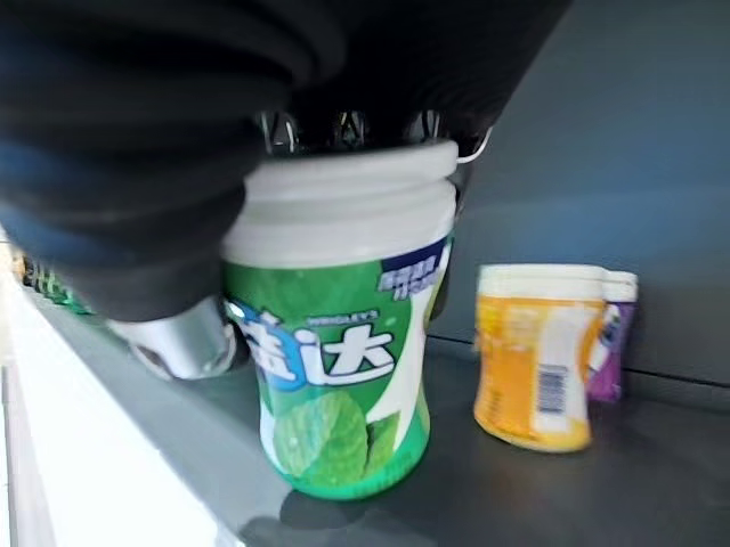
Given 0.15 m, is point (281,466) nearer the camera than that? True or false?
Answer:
true
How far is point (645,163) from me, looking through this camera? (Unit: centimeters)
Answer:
28.4 cm
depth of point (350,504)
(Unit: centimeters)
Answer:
12.2 cm
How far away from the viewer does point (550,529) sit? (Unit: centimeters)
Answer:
12.4 cm
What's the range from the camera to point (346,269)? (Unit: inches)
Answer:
2.9 in
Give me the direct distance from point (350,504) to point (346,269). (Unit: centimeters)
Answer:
9.0 cm
